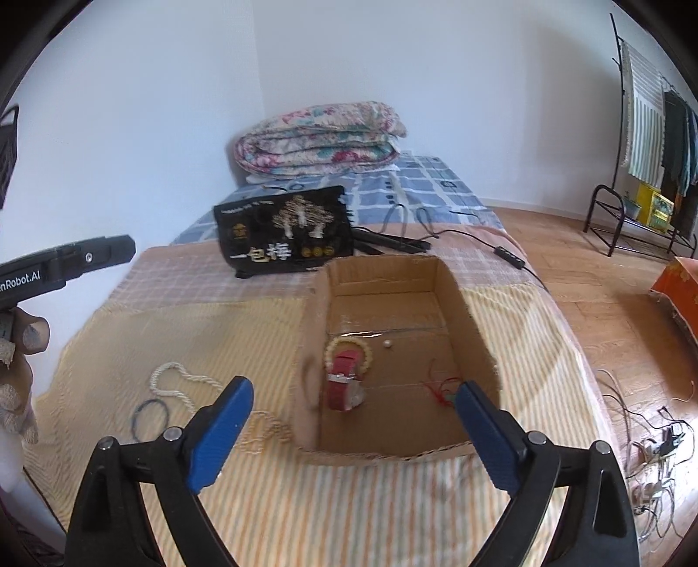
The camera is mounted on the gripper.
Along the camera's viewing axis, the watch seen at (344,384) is nine inches out.
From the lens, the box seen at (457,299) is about twelve inches away.
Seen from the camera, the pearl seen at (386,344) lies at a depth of thirteen inches.
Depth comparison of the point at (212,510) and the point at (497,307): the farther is the point at (497,307).
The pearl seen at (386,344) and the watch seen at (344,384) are four inches apart.
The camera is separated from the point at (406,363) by twelve inches.
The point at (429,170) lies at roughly forty-three inches from the camera.
